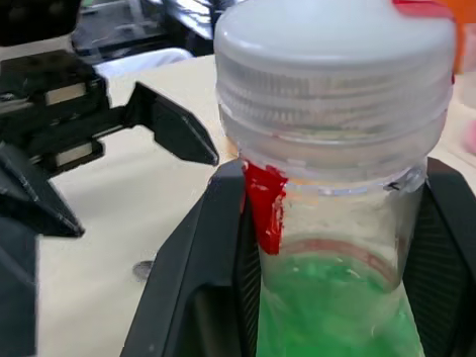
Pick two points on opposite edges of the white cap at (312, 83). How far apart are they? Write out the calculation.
Actual span ≈ 3.7 cm
Endpoints: (217, 83), (451, 83)
Span in pixels = 451 − 217 = 234 px
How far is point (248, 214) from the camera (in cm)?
6.9
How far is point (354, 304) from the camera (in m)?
0.08
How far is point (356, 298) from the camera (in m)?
0.08
